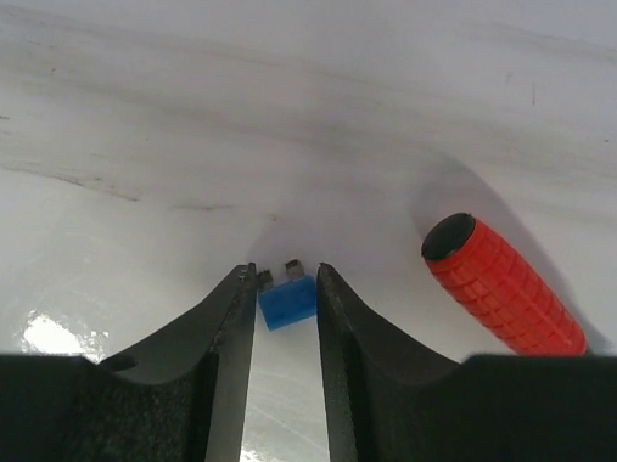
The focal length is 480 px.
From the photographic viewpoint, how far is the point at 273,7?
0.138 metres

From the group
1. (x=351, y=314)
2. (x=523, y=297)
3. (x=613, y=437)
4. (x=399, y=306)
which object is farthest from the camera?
(x=399, y=306)

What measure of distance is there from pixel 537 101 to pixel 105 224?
14.0cm

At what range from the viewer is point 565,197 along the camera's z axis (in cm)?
15.5

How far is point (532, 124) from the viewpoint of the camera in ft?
0.493

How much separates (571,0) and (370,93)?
0.066m

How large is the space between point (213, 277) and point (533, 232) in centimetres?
10.4

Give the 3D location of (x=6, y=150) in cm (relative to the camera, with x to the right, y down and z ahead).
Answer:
(-9.3, -2.5, 14.0)

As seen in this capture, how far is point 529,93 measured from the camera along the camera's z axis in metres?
0.148

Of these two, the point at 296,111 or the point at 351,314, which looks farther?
the point at 296,111

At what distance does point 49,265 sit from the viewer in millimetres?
147

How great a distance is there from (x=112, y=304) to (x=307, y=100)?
3.52 inches

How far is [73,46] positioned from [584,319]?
0.185 metres

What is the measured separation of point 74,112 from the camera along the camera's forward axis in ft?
0.458

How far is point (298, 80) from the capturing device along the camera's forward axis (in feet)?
0.468

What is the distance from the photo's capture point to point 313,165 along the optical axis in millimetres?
148

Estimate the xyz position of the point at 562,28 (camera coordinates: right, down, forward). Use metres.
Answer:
(0.077, -0.062, 0.145)

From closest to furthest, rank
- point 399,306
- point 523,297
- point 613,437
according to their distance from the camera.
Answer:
1. point 613,437
2. point 523,297
3. point 399,306

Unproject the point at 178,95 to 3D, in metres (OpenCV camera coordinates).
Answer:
(-0.039, -0.041, 0.141)

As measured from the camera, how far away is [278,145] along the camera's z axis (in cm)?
14.6

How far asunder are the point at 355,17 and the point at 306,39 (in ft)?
0.053

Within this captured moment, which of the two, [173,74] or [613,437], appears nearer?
[613,437]

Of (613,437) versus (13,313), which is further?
(13,313)
